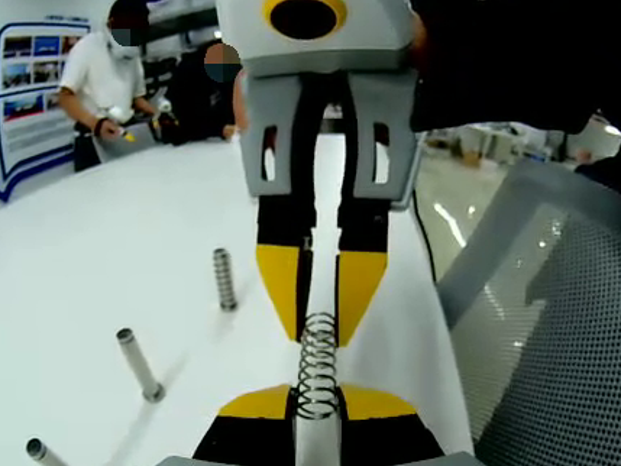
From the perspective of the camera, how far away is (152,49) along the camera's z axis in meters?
2.383

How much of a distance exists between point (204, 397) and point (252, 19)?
0.691 ft

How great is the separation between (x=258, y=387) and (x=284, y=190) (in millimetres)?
137

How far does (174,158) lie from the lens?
3.255 feet

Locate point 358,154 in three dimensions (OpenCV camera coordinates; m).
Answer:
(0.020, -0.034, 0.127)

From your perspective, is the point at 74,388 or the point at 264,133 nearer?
the point at 264,133

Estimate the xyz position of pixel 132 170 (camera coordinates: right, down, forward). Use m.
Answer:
(-0.584, -0.211, 0.874)

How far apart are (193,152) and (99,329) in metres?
0.980

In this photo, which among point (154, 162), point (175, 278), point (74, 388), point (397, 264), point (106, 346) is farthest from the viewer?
point (154, 162)

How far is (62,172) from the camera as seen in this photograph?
177.6 cm

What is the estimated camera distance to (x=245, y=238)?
0.402 meters

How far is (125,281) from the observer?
0.296 m

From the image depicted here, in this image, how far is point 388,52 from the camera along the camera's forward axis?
0.343 feet

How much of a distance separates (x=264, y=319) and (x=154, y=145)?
1.440 metres

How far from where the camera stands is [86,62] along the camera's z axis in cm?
85.0

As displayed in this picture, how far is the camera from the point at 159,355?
8.10 inches

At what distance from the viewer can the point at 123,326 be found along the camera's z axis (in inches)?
9.13

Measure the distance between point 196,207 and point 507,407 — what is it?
524mm

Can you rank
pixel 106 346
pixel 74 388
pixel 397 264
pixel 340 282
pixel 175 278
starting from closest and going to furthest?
1. pixel 340 282
2. pixel 74 388
3. pixel 106 346
4. pixel 175 278
5. pixel 397 264

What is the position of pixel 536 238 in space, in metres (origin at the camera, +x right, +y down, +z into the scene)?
(0.194, 0.003, 0.212)

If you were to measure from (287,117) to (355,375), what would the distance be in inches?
6.73

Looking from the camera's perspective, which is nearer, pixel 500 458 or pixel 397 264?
pixel 500 458

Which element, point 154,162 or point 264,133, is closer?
point 264,133
